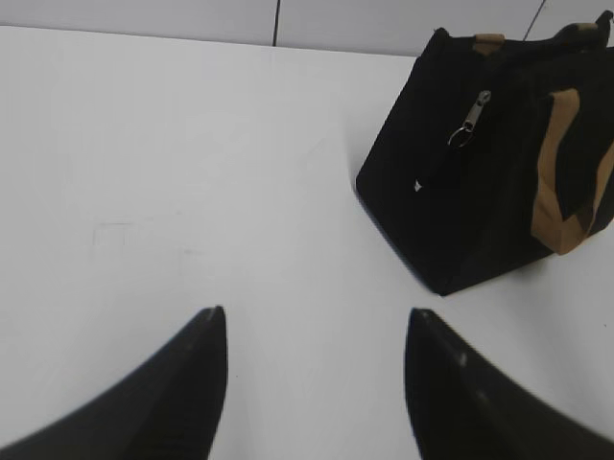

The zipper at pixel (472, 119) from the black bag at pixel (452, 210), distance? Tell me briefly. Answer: ~8cm
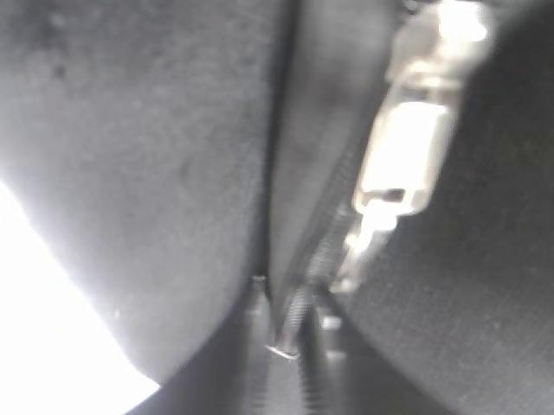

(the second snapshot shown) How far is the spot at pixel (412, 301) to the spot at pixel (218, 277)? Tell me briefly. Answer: Around 6cm, point to point.
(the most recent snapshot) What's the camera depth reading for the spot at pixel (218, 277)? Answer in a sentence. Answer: Its depth is about 14cm.
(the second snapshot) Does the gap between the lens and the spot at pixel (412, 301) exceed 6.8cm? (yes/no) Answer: Yes.
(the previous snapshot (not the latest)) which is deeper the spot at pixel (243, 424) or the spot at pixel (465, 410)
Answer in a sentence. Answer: The spot at pixel (243, 424), it's more distant.
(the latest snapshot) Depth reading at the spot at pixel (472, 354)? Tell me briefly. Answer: Roughly 13cm from the viewpoint.
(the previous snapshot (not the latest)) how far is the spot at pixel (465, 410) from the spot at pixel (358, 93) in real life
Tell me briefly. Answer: Roughly 61cm in a straight line.
